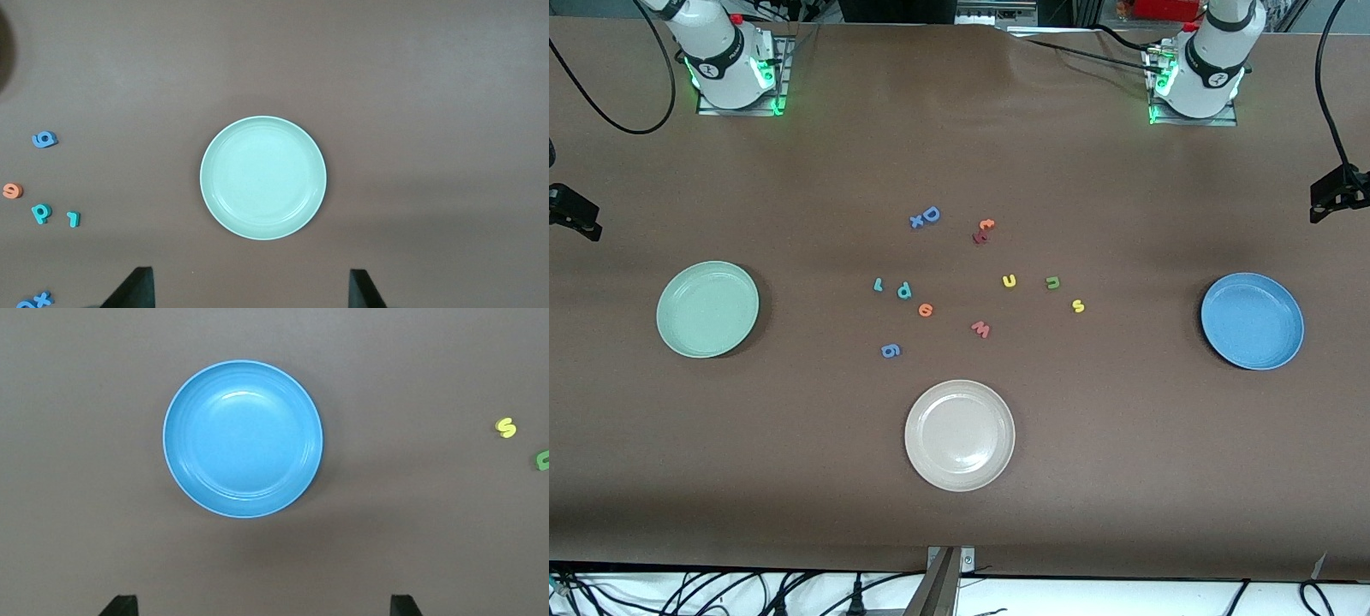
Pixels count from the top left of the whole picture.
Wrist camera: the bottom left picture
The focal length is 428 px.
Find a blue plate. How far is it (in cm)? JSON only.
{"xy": [244, 439], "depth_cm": 54.4}
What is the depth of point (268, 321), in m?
0.528
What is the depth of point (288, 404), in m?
0.536
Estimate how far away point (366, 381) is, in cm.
53.7
